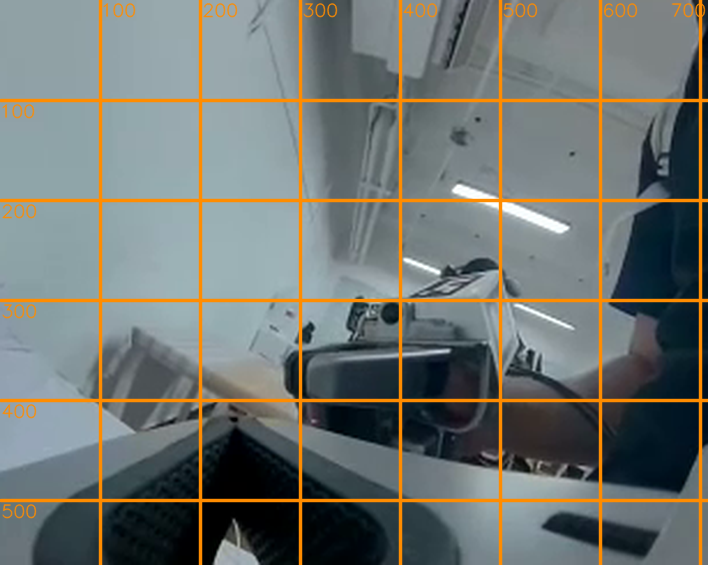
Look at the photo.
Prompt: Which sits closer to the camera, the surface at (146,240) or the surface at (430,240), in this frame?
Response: The surface at (146,240)

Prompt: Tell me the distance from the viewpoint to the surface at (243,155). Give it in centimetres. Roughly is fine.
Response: 161 centimetres

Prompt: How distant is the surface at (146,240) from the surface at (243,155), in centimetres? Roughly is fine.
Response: 75 centimetres

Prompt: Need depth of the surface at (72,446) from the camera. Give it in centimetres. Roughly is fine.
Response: 33 centimetres

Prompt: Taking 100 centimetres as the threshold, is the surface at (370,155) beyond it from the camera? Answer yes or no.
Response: Yes

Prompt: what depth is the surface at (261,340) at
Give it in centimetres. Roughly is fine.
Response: 340 centimetres

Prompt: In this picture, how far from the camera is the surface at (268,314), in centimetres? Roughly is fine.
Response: 349 centimetres

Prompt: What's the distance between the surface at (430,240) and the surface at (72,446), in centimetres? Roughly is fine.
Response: 653 centimetres

